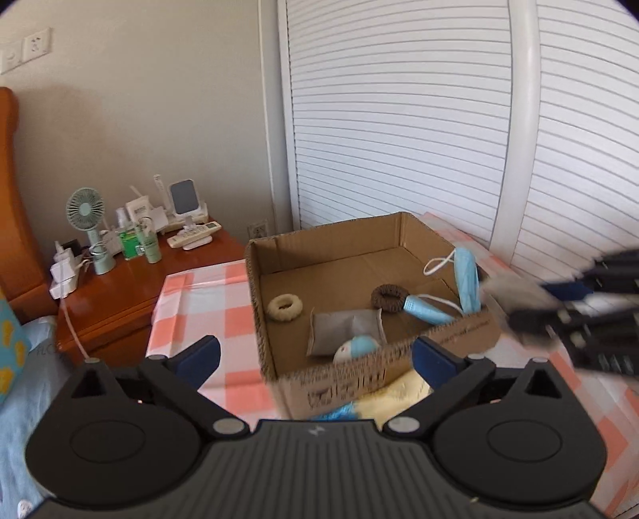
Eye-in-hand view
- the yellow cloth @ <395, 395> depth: 23.6 centimetres
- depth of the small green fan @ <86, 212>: 53.5 centimetres
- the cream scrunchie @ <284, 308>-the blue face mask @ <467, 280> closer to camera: the blue face mask
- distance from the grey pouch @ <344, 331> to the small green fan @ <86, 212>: 64.6 centimetres
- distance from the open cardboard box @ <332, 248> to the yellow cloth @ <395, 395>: 26.5 centimetres
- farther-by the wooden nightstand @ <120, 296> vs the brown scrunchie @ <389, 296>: 16.0 centimetres
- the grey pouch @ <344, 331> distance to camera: 30.2 centimetres
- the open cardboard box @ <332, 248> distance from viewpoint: 45.5 centimetres
